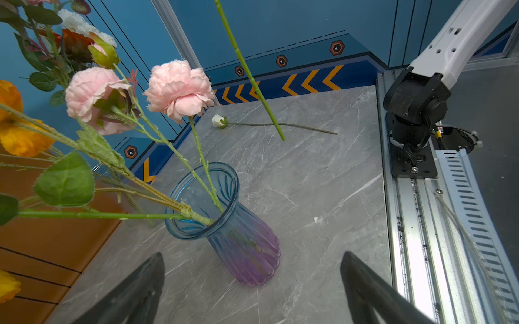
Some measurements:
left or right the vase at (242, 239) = left
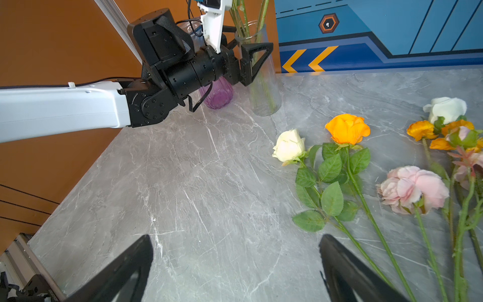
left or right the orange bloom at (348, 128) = right
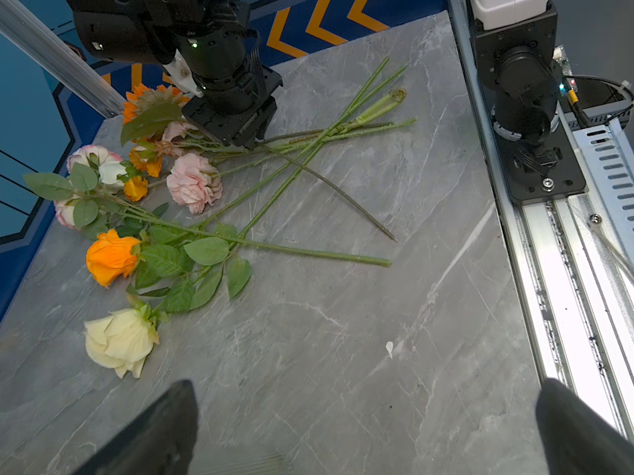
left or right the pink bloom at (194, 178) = left
